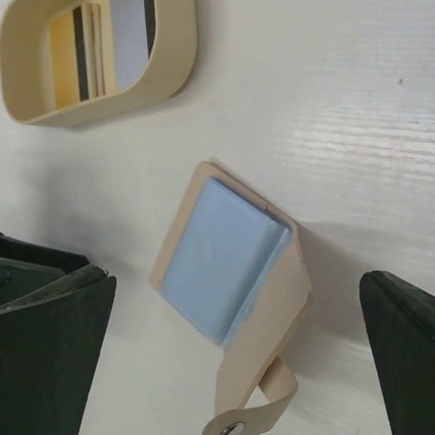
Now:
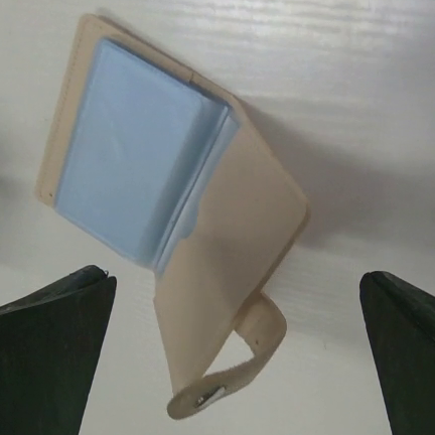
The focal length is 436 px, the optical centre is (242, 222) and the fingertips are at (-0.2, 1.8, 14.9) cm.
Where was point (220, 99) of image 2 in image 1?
[284, 222]
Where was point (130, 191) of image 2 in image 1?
[214, 284]
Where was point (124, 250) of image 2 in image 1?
[204, 329]
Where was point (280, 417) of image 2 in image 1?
out of view
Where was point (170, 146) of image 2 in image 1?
[245, 253]
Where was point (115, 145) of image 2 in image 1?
[208, 249]
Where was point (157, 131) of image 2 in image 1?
[237, 242]
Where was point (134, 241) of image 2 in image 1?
[211, 323]
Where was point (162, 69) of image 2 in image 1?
[246, 200]
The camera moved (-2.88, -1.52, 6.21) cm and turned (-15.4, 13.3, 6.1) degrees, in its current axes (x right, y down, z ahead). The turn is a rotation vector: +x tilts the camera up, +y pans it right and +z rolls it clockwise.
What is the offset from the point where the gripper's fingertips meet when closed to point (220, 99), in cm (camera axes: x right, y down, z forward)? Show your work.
Match in image 1: (284, 222)
Lens distortion: small
With the camera's turn undone = (284, 222) rotated by (15.4, -13.3, -6.1) degrees = (175, 102)
Parallax in x = 175 - 220 = -45 px
Pixels from centre = 175 - 242 = -67 px
Depth = (focal length * move right - pixels from centre * move ahead) / parallax = (436 * (-2.88) - (-67) * 6.21) / (-45) = (-1255.68 - (-416.07)) / (-45) = -839.61 / (-45) = 18.7 cm
Right of the camera = (x - centre x) * depth / focal length = (220 - 242) * 18.7 / 436 = -0.9 cm
Down from the camera = (y - centre y) * depth / focal length = (99 - 222) * 18.7 / 436 = -5.3 cm
From the fingertips = (right, down, depth) - fingertips = (-0.9, -5.3, 18.7) - (-0.2, 1.8, 14.9) = (-0.7, -7.1, 3.8) cm
Between the fingers? no
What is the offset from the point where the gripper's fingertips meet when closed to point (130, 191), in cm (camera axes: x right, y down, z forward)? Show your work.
Match in image 1: (214, 284)
Lens distortion: small
With the camera's turn undone = (214, 284) rotated by (15.4, -13.3, -6.1) degrees = (109, 174)
Parallax in x = 109 - 130 = -21 px
Pixels from centre = 109 - 242 = -133 px
Depth = (focal length * move right - pixels from centre * move ahead) / parallax = (436 * (-2.88) - (-133) * 6.21) / (-21) = (-1255.68 - (-825.93)) / (-21) = -429.75 / (-21) = 20.5 cm
Right of the camera = (x - centre x) * depth / focal length = (130 - 242) * 20.5 / 436 = -5.3 cm
Down from the camera = (y - centre y) * depth / focal length = (191 - 222) * 20.5 / 436 = -1.5 cm
From the fingertips = (right, down, depth) - fingertips = (-5.3, -1.5, 20.5) - (-0.2, 1.8, 14.9) = (-5.1, -3.3, 5.6) cm
Between the fingers? no
